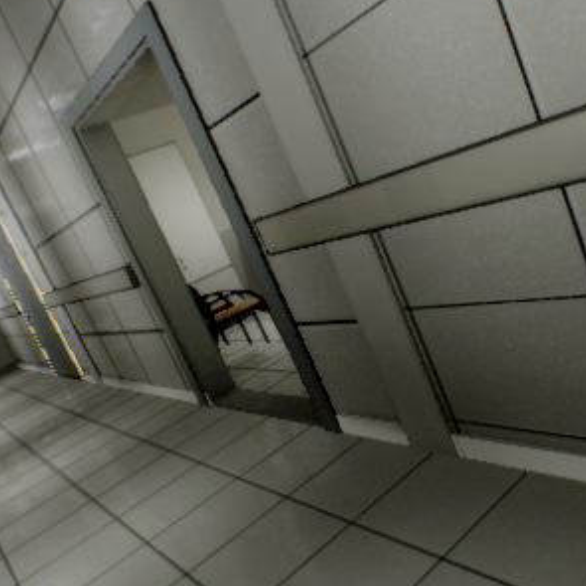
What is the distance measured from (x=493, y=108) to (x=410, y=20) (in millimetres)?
359

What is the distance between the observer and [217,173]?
3.04m

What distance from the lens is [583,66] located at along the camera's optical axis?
1.41m

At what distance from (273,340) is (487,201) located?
419 centimetres

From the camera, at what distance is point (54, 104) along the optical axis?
453 cm

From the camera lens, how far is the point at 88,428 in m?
5.67

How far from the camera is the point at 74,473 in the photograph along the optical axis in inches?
180

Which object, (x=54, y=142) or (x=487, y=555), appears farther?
(x=54, y=142)

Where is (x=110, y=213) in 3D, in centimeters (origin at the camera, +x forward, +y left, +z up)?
(452, 120, 54)

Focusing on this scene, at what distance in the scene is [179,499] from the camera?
10.9 ft

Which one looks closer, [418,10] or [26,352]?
[418,10]

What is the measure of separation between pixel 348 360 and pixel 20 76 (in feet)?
11.4

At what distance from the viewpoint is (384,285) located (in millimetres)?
2375

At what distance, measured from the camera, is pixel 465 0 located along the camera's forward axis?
5.24 feet

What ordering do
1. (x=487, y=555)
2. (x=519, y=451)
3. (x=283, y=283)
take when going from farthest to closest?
1. (x=283, y=283)
2. (x=519, y=451)
3. (x=487, y=555)

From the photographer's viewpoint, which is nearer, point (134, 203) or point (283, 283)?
point (283, 283)

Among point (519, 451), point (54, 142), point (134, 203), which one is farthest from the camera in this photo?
point (54, 142)

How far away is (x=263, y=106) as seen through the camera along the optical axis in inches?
101

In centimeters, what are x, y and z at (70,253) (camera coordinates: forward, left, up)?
(598, 193, 36)

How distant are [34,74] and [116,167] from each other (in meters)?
0.87

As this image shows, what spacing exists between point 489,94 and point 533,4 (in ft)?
0.85

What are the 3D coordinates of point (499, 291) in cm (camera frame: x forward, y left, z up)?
(194, -66, 1)

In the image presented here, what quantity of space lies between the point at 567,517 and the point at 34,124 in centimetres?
468
